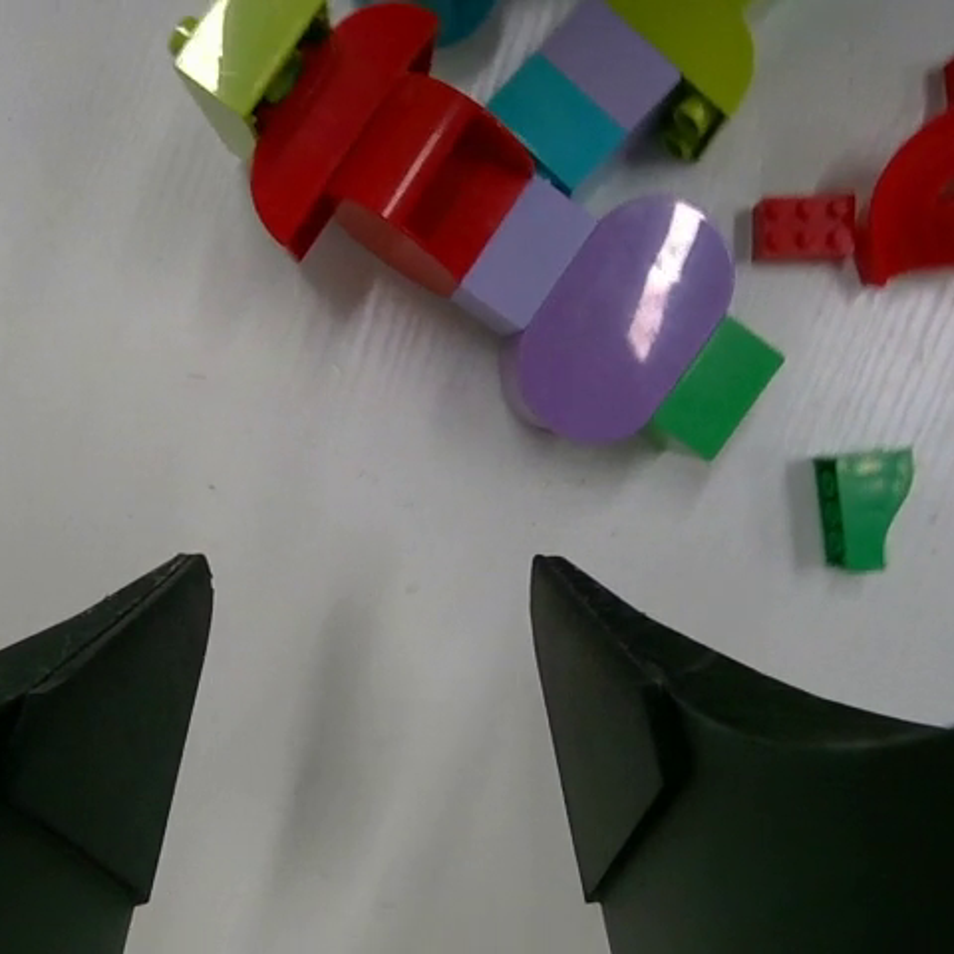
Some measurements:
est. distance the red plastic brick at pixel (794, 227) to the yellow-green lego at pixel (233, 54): 151 mm.
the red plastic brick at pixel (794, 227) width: 16 mm.
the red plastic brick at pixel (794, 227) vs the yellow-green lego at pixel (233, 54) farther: The red plastic brick.
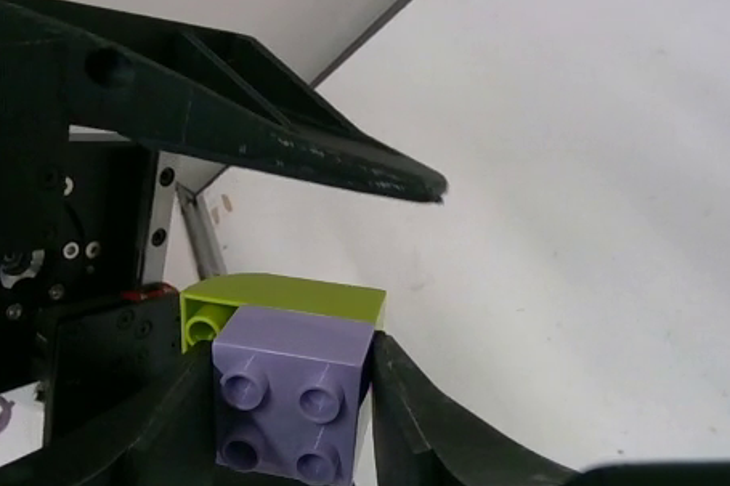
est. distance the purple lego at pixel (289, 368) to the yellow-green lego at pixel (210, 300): 35 mm.
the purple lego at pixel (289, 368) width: 28 mm.
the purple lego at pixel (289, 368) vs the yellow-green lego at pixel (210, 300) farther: The yellow-green lego.
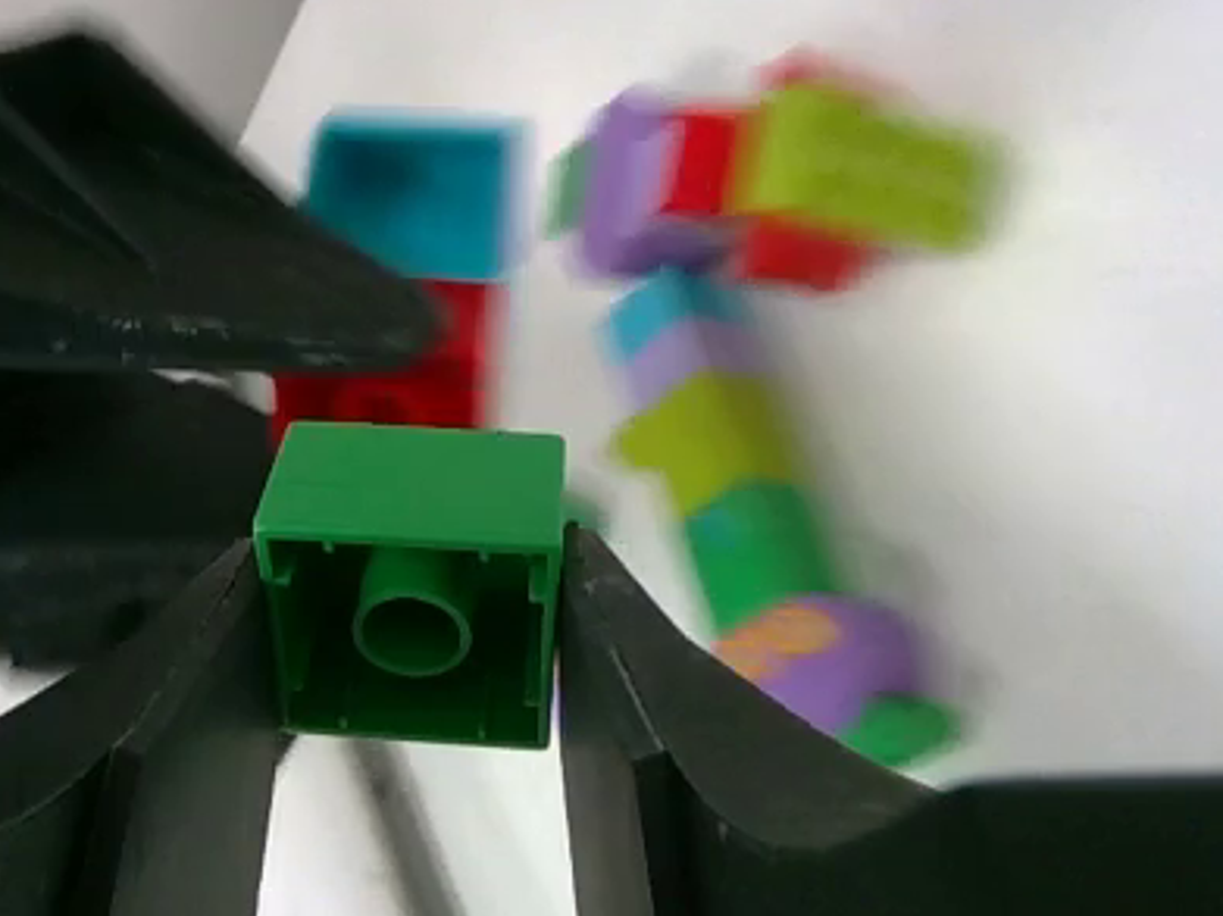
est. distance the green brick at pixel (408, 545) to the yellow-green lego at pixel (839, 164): 212 mm.
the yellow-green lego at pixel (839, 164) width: 31 mm.
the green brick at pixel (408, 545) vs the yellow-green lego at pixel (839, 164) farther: The yellow-green lego.
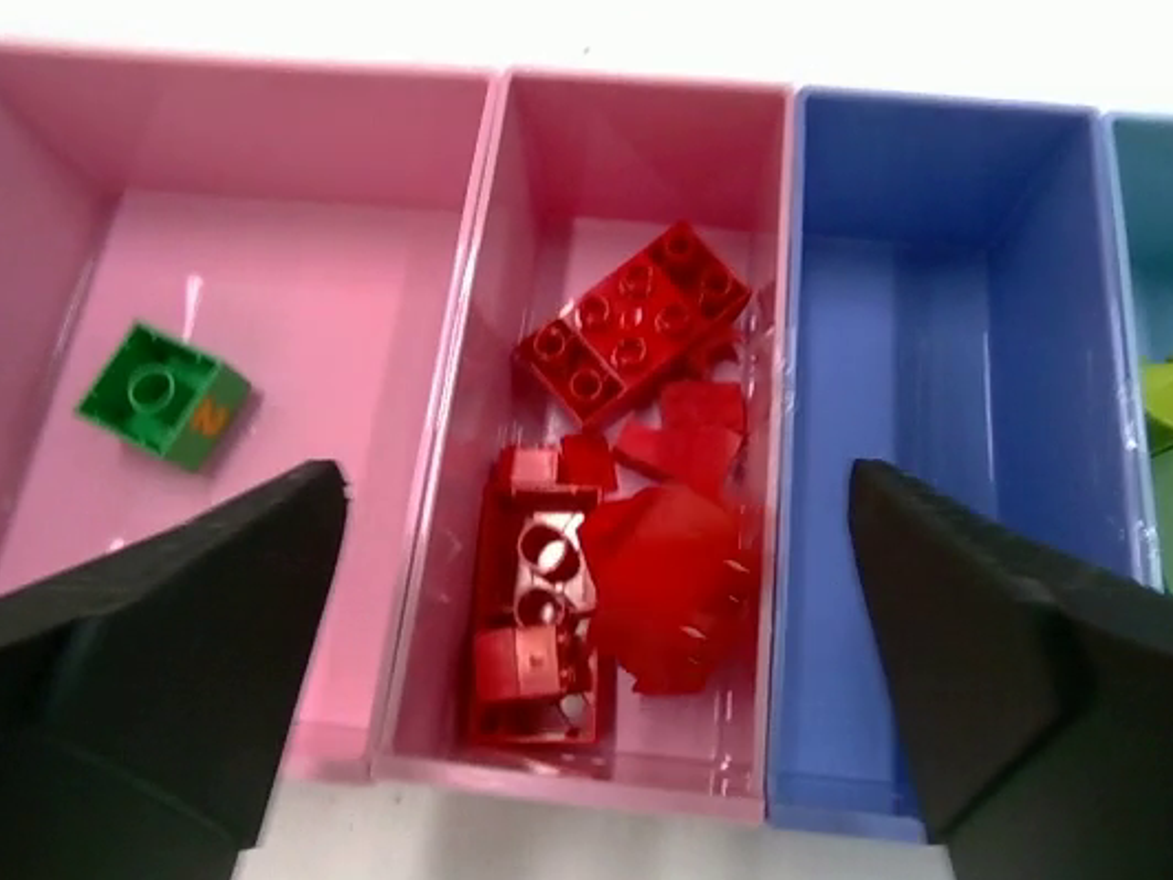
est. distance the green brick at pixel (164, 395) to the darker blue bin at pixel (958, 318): 239 mm.
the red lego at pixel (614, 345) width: 34 mm.
